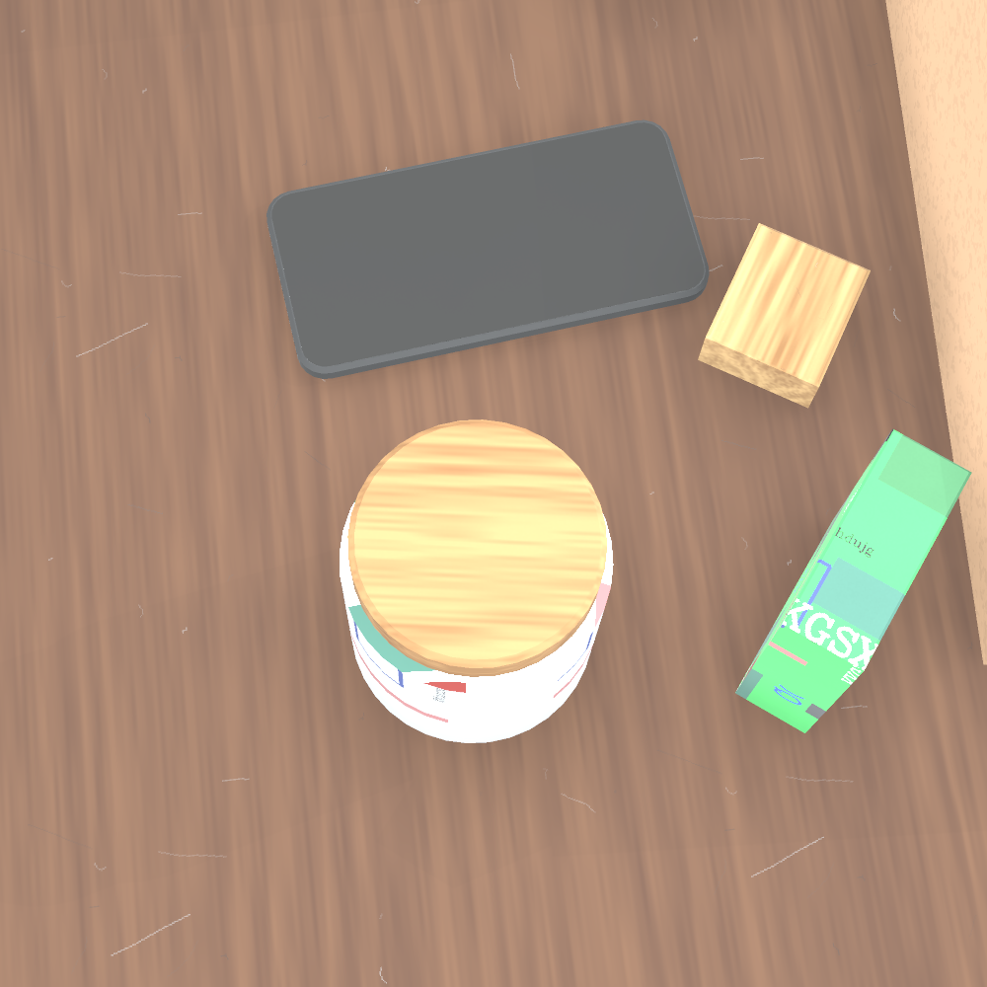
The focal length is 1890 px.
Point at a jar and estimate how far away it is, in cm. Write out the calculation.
Pixel: (475, 579)
Endpoints: (341, 539), (599, 620)
Apparent span = √((599 − 341)² + (620 − 539)²) = 270 px
Actual span ≈ 7.9 cm
Distance from the camera = focal length × actual span ÷ apparent span = 1890 × 7.9 ÷ 270 = 55.3 cm
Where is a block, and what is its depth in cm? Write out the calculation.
Pixel: (784, 315)
Endpoints: (753, 383), (813, 245)
Apparent span = √((813 − 753)² + (383 − 245)²) = 150 px
Actual span ≈ 5.2 cm
Distance from the camera = focal length × actual span ÷ apparent span = 1890 × 5.2 ÷ 150 = 65.5 cm
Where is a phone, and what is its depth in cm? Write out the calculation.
Pixel: (485, 248)
Endpoints: (282, 290), (689, 203)
Apparent span = √((689 − 282)² + (290 − 203)²) = 416 px
Actual span ≈ 14.9 cm
Distance from the camera = focal length × actual span ÷ apparent span = 1890 × 14.9 ÷ 416 = 67.7 cm
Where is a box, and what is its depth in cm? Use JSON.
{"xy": [854, 582], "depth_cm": 54.6}
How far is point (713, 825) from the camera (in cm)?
61.6
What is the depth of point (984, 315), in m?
0.615
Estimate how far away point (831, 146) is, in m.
0.697
